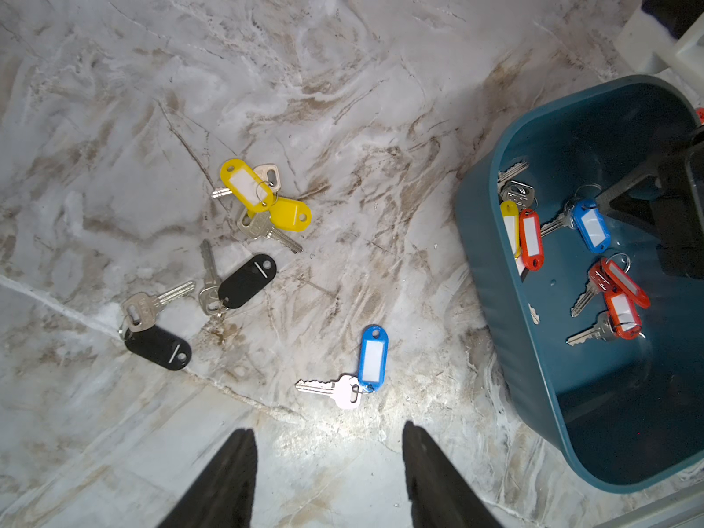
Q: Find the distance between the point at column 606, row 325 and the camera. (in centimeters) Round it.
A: ~28 cm.
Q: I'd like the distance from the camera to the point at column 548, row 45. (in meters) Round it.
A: ~0.28 m.
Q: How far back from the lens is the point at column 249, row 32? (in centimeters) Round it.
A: ~23 cm.
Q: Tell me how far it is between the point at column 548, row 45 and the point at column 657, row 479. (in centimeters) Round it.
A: ~32 cm.
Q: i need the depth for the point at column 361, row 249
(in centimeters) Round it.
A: ~24 cm.
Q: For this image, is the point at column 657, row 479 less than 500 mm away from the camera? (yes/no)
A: Yes.
